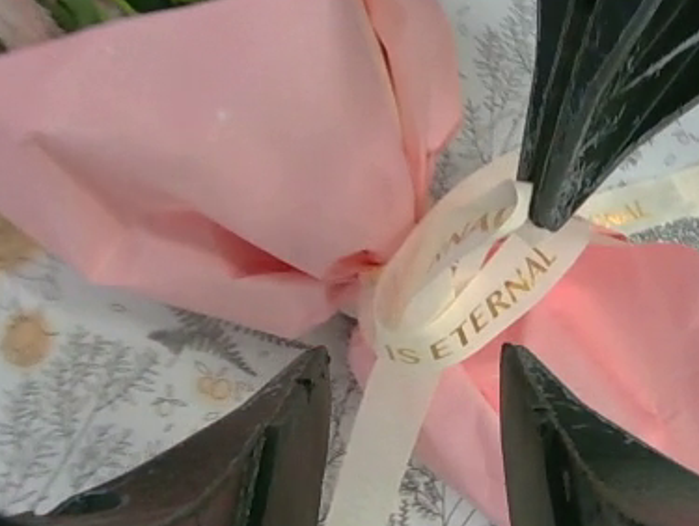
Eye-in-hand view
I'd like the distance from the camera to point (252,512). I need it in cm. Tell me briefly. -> In this image, the depth of point (252,512) is roughly 8.2 centimeters.
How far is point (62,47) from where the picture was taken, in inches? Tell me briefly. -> Measured from the camera, point (62,47) is 9.8 inches away.
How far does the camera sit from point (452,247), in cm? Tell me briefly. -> The camera sees point (452,247) at a depth of 19.7 centimeters.
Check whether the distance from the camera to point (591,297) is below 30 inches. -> Yes
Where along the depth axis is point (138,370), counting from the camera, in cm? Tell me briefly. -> The z-distance from the camera to point (138,370) is 32.5 centimeters.
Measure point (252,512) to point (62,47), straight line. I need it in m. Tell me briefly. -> The segment joining point (252,512) and point (62,47) has a length of 0.209 meters.
